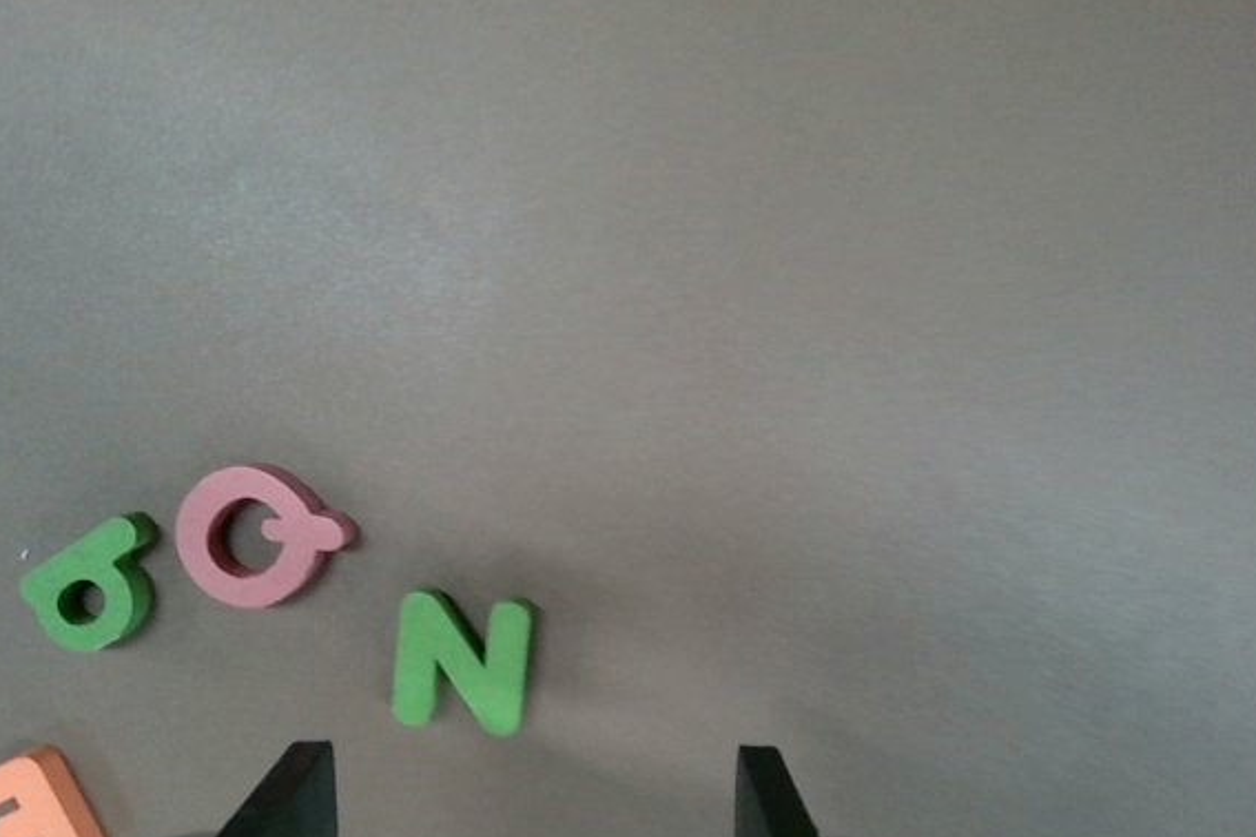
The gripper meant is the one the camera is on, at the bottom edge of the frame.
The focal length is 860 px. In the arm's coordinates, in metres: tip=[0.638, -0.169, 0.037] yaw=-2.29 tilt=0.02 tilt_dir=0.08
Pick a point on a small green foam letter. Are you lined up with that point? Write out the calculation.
Small green foam letter: pixel (435, 638)
Where the gripper would land: (547, 729)
Gap right in the picture ≈ -0.025 m
Gap up in the picture ≈ 0.025 m
Picture right, in the arm's axes = (cos(yaw), sin(yaw)) = (cos(-2.29), sin(-2.29)) = (-0.659, -0.752)
Picture up, in the arm's axes = (-sin(yaw), cos(yaw)) = (0.752, -0.659)
Move = gap right × picture right + gap up × picture up = -0.025 × (-0.659, -0.752) + 0.025 × (0.752, -0.659) = (0.035, 0.002) m
Goal = tip + move = (0.638, -0.169) + (0.035, 0.002) = (0.673, -0.167) m
Length of the move = √(0.035² + 0.002²) = 0.035 m
Lined up (within 0.02 m)? 0.035 ≥ 0.02, so no
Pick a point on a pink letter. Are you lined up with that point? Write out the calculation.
Pink letter: pixel (306, 530)
Where the gripper would land: (547, 729)
Gap right in the picture ≈ -0.053 m
Gap up in the picture ≈ 0.051 m
Picture right, in the arm's axes = (cos(yaw), sin(yaw)) = (cos(-2.29), sin(-2.29)) = (-0.659, -0.752)
Picture up, in the arm's axes = (-sin(yaw), cos(yaw)) = (0.752, -0.659)
Move = gap right × picture right + gap up × picture up = -0.053 × (-0.659, -0.752) + 0.051 × (0.752, -0.659) = (0.073, 0.006) m
Goal = tip + move = (0.638, -0.169) + (0.073, 0.006) = (0.711, -0.163) m
Length of the move = √(0.073² + 0.006²) = 0.073 m
Lined up (within 0.02 m)? 0.073 ≥ 0.02, so no
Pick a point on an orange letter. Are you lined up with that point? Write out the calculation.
Orange letter: pixel (52, 815)
Where the gripper would land: (547, 729)
Gap right in the picture ≈ -0.120 m
Gap up in the picture ≈ -0.018 m
Picture right, in the arm's axes = (cos(yaw), sin(yaw)) = (cos(-2.29), sin(-2.29)) = (-0.659, -0.752)
Picture up, in the arm's axes = (-sin(yaw), cos(yaw)) = (0.752, -0.659)
Move = gap right × picture right + gap up × picture up = -0.120 × (-0.659, -0.752) + (-0.018) × (0.752, -0.659) = (0.066, 0.102) m
Goal = tip + move = (0.638, -0.169) + (0.066, 0.102) = (0.704, -0.067) m
Length of the move = √(0.066² + 0.102²) = 0.121 m
Lined up (within 0.02 m)? 0.121 ≥ 0.02, so no
